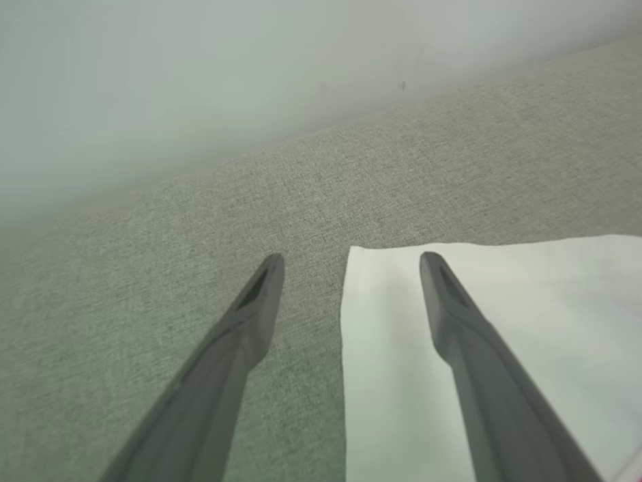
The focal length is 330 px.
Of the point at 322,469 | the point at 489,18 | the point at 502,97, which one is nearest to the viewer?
the point at 322,469

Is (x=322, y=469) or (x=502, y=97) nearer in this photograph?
(x=322, y=469)

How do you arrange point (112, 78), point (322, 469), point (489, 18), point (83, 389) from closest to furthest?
point (322, 469), point (83, 389), point (112, 78), point (489, 18)

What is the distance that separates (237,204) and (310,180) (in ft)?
0.128

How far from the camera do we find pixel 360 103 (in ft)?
1.204

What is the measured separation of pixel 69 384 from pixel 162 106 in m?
0.246

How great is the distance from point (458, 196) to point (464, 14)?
0.285m

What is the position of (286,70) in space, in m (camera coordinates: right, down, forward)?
(-0.031, -0.157, 0.312)

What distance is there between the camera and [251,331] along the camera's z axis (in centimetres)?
8.2

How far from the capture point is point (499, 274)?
0.430ft

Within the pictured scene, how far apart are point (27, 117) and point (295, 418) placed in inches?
12.14

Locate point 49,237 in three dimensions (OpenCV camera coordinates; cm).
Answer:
(-13.3, -0.1, 16.9)

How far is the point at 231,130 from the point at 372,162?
8.13 inches

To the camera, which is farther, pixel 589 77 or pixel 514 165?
pixel 589 77

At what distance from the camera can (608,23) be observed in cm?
40.1

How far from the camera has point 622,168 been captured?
0.160m

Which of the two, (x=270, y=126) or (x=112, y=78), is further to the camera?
(x=270, y=126)

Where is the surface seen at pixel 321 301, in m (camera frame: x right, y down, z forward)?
(0.001, 0.024, 0.131)

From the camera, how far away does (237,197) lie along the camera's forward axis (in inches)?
6.78

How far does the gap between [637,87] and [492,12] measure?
7.68 inches

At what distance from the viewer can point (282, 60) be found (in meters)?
0.304

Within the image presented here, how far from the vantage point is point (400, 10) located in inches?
12.04

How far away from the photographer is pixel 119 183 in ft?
1.101
